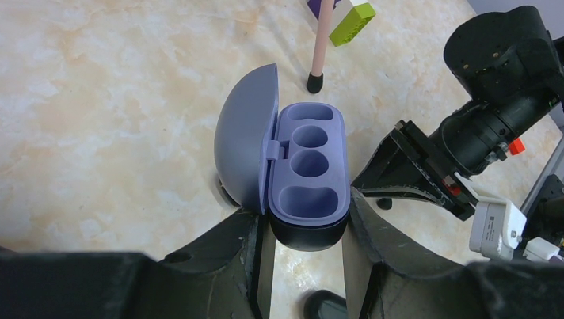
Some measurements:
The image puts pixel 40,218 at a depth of 281 mm.
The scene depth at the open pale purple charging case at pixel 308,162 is 123 mm.
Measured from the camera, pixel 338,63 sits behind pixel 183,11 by 76 mm.
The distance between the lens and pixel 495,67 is 246 mm.
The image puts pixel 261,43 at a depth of 429 mm.
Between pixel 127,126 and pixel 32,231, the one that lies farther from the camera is pixel 127,126.
